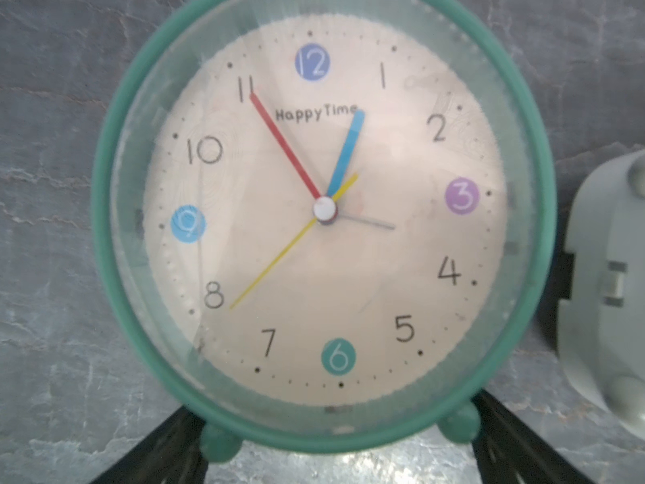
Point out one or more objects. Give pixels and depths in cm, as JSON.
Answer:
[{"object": "green alarm clock", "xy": [323, 209], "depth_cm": 8.3}]

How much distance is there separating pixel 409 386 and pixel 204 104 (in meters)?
0.099

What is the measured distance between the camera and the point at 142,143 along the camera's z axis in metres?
0.085

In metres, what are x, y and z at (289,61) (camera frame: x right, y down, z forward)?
(-0.010, -0.053, 0.087)

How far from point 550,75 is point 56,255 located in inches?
8.33

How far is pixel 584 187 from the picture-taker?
0.087 m

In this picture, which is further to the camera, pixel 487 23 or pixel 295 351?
pixel 487 23

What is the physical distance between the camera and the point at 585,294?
0.077 meters

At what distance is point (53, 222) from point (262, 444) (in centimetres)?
11.8

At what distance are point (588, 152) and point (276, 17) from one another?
12.7cm

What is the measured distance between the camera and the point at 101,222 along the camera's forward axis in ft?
0.260

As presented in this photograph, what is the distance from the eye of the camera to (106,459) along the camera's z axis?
11.6 cm

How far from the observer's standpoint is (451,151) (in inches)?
3.18

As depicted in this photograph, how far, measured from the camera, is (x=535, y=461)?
0.190 ft

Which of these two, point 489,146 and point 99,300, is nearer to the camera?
point 489,146

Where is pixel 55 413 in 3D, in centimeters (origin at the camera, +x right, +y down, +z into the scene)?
(-10.7, 6.5, 11.8)

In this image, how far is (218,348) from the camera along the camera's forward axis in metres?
0.079

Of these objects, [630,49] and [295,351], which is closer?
[295,351]
